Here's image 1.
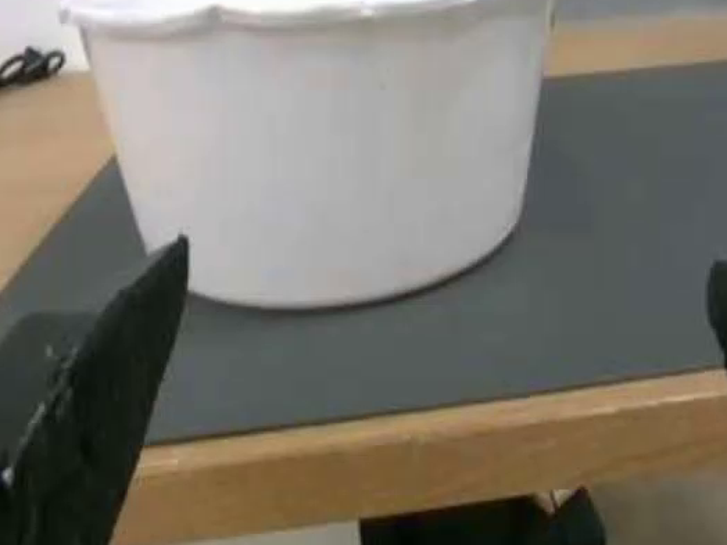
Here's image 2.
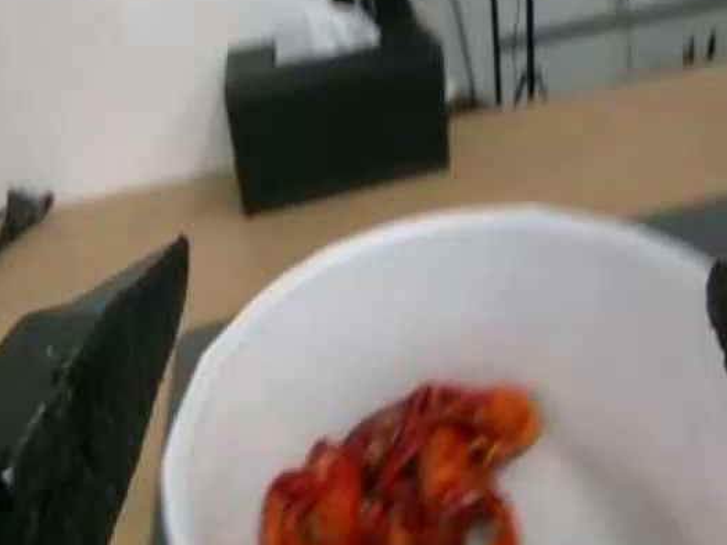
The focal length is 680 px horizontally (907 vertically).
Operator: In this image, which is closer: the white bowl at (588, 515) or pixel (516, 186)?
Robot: The white bowl at (588, 515)
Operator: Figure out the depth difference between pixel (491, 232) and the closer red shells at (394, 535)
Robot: 5.9 centimeters
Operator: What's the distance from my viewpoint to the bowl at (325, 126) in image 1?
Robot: 24.5 centimeters
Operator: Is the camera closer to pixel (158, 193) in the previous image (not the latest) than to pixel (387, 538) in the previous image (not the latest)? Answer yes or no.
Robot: Yes
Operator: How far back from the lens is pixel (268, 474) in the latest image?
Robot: 30.6 centimeters
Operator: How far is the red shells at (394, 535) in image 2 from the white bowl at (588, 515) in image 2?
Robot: 9.6 centimeters
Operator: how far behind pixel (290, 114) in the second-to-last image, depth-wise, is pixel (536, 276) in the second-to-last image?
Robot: 5.7 centimeters
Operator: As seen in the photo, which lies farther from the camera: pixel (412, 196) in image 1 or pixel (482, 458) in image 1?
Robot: Pixel (412, 196) in image 1
